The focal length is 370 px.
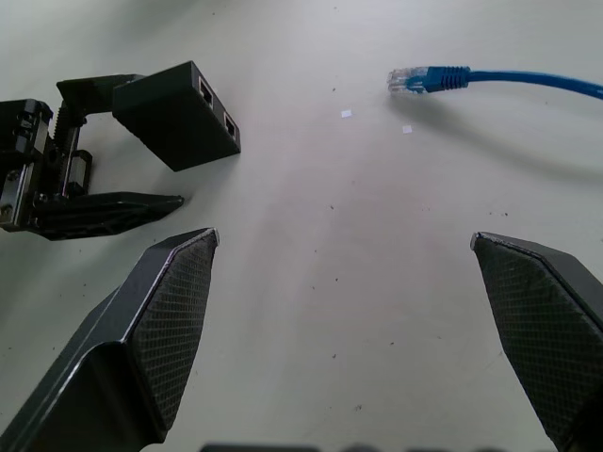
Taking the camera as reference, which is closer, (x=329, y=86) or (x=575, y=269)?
(x=575, y=269)

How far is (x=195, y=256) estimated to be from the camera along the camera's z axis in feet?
0.28

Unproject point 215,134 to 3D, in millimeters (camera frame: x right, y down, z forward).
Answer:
(-43, -49, 198)

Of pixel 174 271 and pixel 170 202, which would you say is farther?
pixel 170 202

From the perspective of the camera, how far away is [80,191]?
8.62 inches

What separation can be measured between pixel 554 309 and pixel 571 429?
2.0cm

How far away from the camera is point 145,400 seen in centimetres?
6.3

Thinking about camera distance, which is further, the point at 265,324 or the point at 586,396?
the point at 265,324

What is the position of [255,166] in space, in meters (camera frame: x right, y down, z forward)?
(-0.022, -0.033, 0.205)

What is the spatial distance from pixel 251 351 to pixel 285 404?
26 millimetres

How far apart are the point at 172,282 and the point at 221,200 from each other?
0.13 m

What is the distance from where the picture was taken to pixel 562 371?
0.216ft

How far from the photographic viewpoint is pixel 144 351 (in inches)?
2.46

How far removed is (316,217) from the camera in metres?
0.18

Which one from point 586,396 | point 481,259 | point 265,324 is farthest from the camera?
point 265,324

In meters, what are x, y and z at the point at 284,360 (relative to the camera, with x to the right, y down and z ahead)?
(-0.005, 0.056, 0.156)

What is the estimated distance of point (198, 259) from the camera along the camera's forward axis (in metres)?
0.09

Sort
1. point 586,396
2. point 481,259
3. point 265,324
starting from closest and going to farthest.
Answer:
point 586,396 → point 481,259 → point 265,324

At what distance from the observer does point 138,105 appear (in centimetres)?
17.5

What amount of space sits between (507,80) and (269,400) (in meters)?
0.18

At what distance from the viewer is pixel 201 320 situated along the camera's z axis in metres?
0.09

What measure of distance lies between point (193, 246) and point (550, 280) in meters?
0.07
